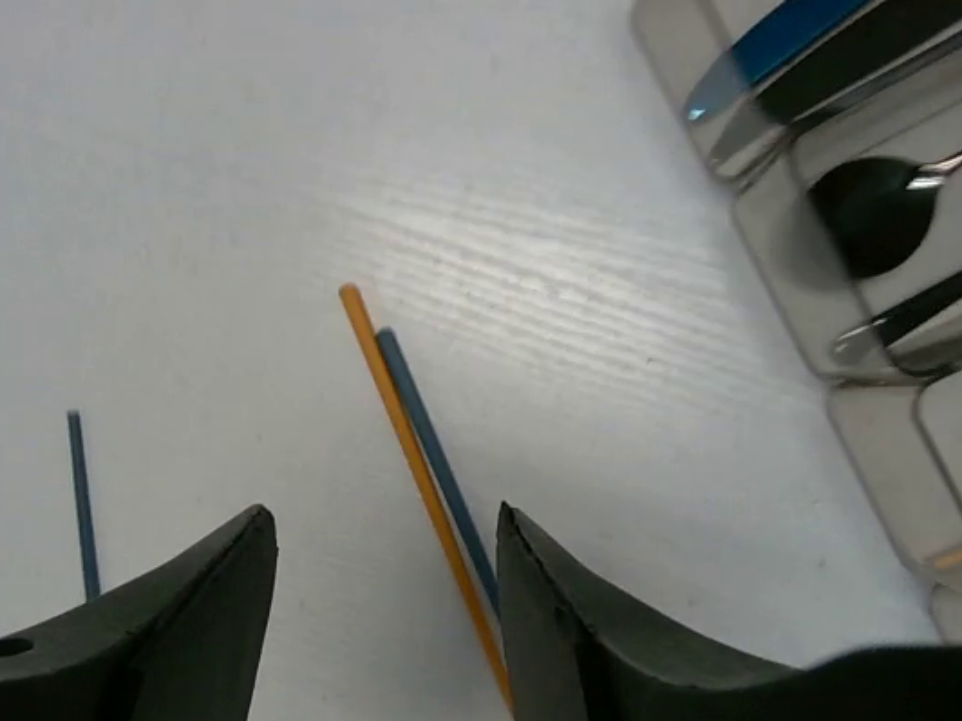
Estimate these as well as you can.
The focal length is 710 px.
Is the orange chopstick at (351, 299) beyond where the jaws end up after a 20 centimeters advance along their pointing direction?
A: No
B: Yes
A
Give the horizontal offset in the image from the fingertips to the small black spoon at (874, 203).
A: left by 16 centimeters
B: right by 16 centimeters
B
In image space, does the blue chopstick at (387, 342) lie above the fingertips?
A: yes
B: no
A
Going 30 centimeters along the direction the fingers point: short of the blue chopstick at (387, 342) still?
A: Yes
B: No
B
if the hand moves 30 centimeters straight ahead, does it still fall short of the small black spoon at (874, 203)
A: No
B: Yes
A
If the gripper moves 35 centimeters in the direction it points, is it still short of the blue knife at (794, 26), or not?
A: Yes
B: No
B
